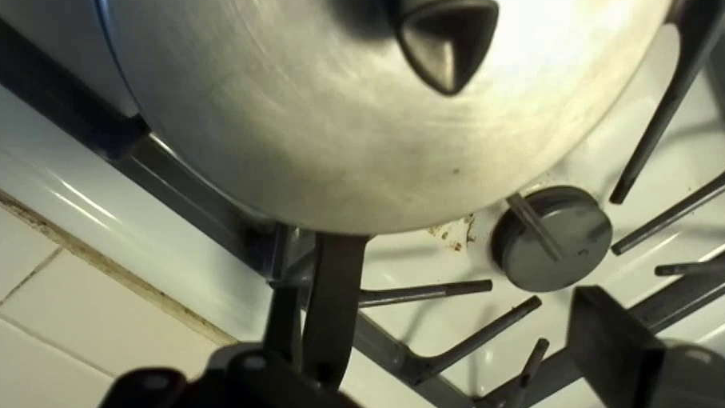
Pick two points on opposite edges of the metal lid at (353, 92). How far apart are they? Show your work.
Actual span ≈ 13.7 cm
Opposite edges: (132, 92), (619, 92)
Span in the image = 619 - 132 = 487 px
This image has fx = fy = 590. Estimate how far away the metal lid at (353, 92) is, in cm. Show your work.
Depth = focal length × actual span / span in the image = 590 × 13.7 / 487 = 16.6 cm
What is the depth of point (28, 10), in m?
0.235
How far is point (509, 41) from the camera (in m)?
0.153
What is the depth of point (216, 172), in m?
0.177
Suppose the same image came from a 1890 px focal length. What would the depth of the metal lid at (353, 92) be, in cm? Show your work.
Depth = focal length × actual span / span in the image = 1890 × 13.7 / 487 = 53.2 cm
